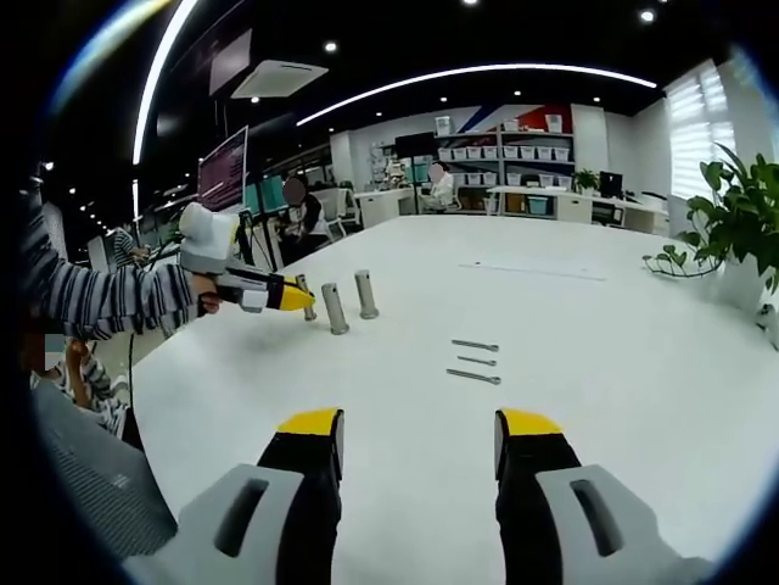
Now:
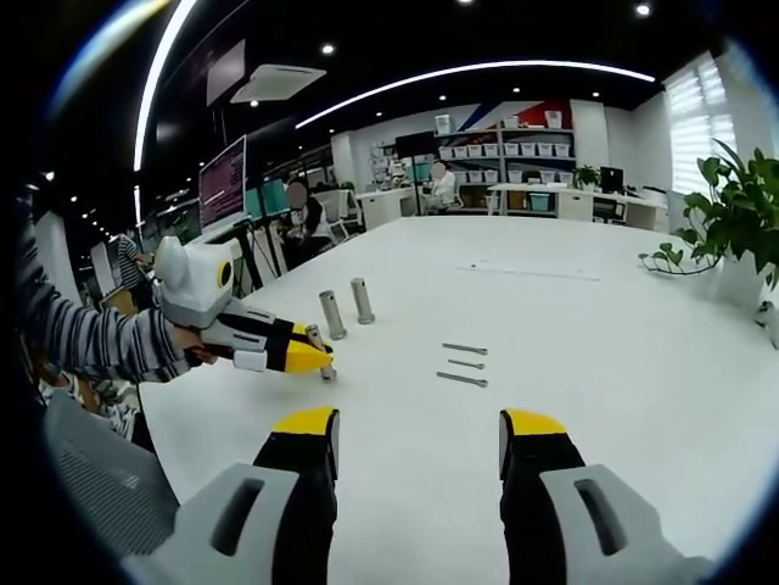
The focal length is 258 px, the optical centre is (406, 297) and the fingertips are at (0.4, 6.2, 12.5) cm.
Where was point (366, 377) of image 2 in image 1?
[370, 372]
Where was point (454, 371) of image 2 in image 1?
[464, 367]
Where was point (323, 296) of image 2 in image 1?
[325, 288]
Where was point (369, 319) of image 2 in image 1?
[372, 314]
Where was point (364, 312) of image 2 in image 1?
[367, 307]
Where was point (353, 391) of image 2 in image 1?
[356, 386]
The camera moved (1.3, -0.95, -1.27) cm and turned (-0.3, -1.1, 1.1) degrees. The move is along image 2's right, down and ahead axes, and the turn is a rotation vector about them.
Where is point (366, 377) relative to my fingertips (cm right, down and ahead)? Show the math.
Same point in image 1: (370, 372)
Lens distortion: small
Corrected for the turn = (370, 372) rotated by (0.3, 1.1, -1.1) degrees = (377, 371)
Disparity in x = 377 - 366 = 11 px
Pixels from centre = 377 - 406 = -29 px
Depth = (focal length × move right - pixels from centre × move ahead) / disparity = (258 × 1.3 - (-29) × (-1.27)) / 11 = (335.4 - 36.83) / 11 = 298.57 / 11 = 27.1 cm
Right of the camera ≈ -4.3 cm
Down from the camera ≈ 8.7 cm
From the fingertips = (right, down, depth) - fingertips = (-4.3, 8.7, 27.1) - (0.4, 6.2, 12.5) = (-4.7, 2.5, 14.6) cm
Between the fingers? no
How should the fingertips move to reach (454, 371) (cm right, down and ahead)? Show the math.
Same point in image 1: (464, 367)
Lens distortion: small
Corrected for the turn = (464, 367) rotated by (0.3, 1.1, -1.1) degrees = (470, 365)
Disparity in x = 470 - 454 = 16 px
Pixels from centre = 470 - 406 = 64 px
Depth = (focal length × move right - pixels from centre × move ahead) / disparity = (258 × 1.3 - 64 × (-1.27)) / 16 = (335.4 - (-81.28)) / 16 = 416.68 / 16 = 26.0 cm
Right of the camera ≈ 5.0 cm
Down from the camera ≈ 7.7 cm
From the fingertips = (right, down, depth) - fingertips = (5.0, 7.7, 26.0) - (0.4, 6.2, 12.5) = (4.6, 1.5, 13.5) cm
Between the fingers? no
